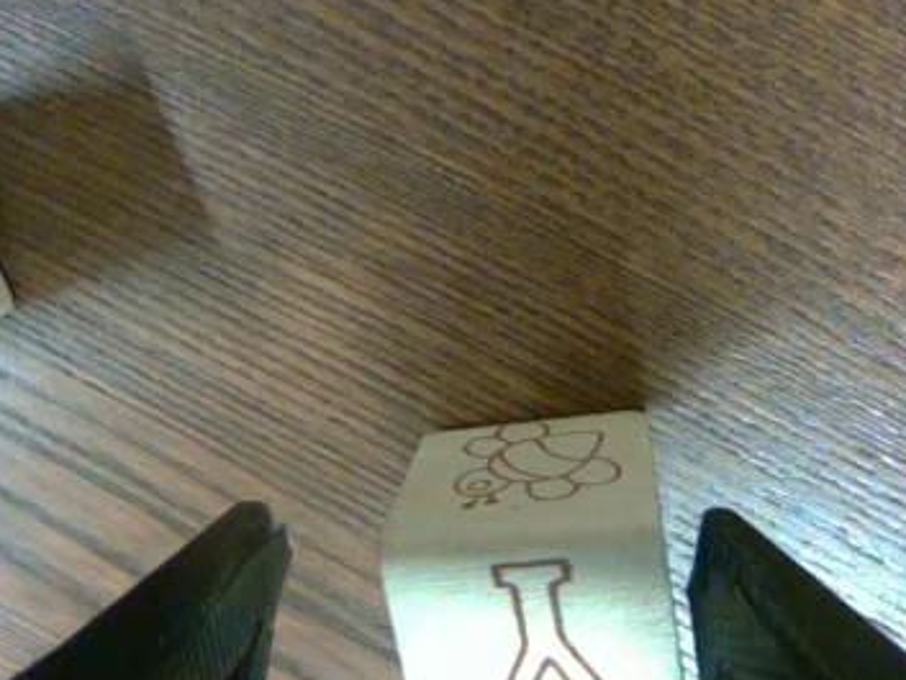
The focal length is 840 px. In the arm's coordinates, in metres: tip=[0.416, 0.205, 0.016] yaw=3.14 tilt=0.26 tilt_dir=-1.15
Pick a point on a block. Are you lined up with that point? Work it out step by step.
Block: pixel (524, 570)
Going straight down, the gripper lands at: (478, 549)
Gap right in the picture ≈ 0.006 m
Gap up in the picture ≈ 0.003 m
Picture right, in the arm's axes = (cos(yaw), sin(yaw)) = (cos(3.14), sin(3.14)) = (-1.000, 0.002)
Picture up, in the arm's axes = (-sin(yaw), cos(yaw)) = (-0.002, -1.000)
Move = gap right · picture right + gap up · picture up = 0.006 · (-1.000, 0.002) + 0.003 · (-0.002, -1.000) = (-0.006, -0.003) m
Target = tip + move = (0.416, 0.205) + (-0.006, -0.003) = (0.410, 0.202) m
Length of the move = √((-0.006)² + (-0.003)²) = 0.007 m
Lined up (within 0.02 m)? 0.007 < 0.02, so yes
